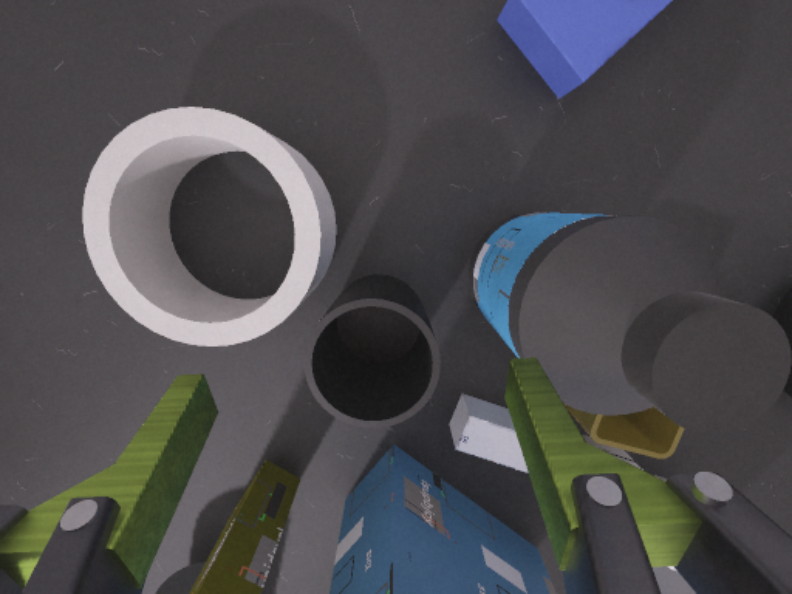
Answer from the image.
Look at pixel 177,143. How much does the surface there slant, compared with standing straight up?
2°
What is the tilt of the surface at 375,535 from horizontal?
90°
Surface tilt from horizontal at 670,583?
89°
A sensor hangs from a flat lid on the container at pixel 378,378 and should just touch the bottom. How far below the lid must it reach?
6.2 centimeters
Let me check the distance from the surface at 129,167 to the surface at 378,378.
14.0 centimeters
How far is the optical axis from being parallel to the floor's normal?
12°
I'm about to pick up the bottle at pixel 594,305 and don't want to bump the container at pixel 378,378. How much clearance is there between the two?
2.5 centimeters
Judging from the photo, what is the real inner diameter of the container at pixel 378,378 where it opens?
4.6 centimeters
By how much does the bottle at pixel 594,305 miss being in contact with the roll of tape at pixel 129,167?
7.1 centimeters
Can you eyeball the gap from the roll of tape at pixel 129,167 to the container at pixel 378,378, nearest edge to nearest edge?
1.1 centimeters
